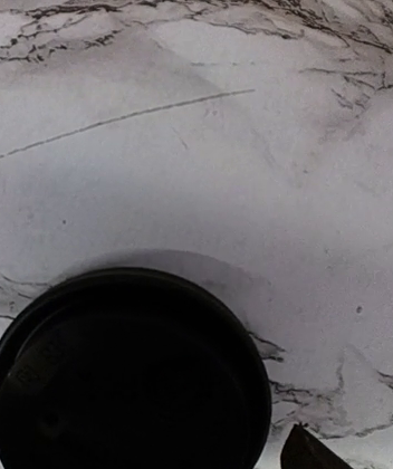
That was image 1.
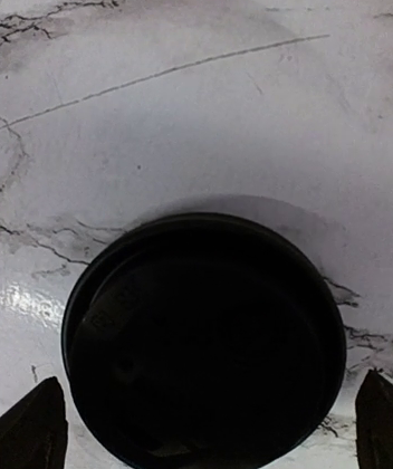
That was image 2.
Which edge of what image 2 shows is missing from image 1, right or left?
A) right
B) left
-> B) left
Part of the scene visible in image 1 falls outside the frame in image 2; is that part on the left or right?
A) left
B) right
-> B) right
